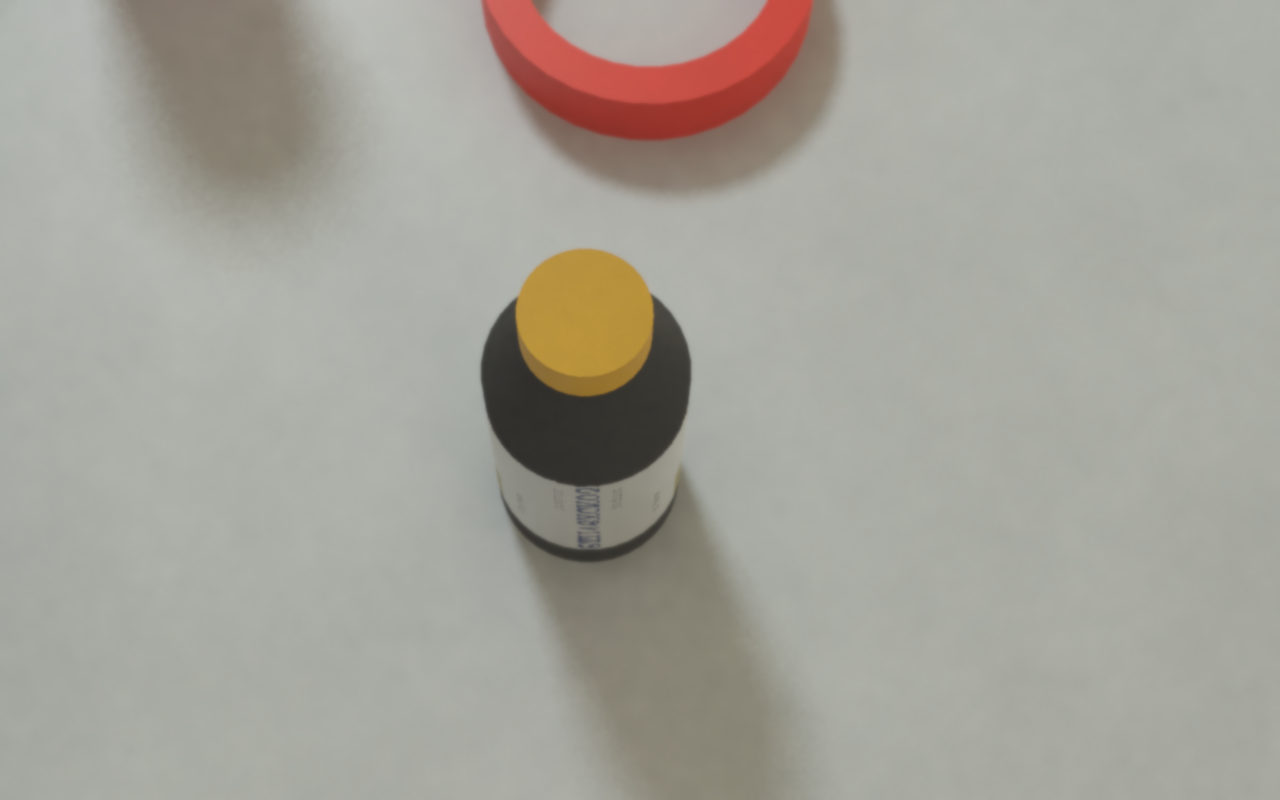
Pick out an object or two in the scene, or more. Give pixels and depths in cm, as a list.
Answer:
- bottle [587, 406]: 46.1 cm

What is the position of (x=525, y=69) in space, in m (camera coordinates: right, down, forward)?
(-0.033, -0.095, 0.589)

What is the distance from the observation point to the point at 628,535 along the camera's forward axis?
0.54 m

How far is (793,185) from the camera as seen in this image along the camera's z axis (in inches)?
23.48

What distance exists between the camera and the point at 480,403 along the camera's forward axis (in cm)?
57.4

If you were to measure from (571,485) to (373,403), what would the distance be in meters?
0.10

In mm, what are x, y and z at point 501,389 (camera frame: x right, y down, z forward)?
(-32, -2, 474)

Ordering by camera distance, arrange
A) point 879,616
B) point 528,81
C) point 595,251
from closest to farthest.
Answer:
point 595,251
point 879,616
point 528,81

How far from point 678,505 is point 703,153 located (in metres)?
0.11

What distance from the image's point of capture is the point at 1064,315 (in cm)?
58.5

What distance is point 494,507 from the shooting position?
0.56 meters

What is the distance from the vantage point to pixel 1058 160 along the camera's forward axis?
0.60 m

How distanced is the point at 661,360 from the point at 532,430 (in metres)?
0.03

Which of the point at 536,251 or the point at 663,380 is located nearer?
the point at 663,380

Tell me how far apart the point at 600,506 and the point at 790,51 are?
164 mm

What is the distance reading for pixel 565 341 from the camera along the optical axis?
17.53 inches

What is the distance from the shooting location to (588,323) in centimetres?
44.7

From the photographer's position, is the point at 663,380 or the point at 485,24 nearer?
the point at 663,380
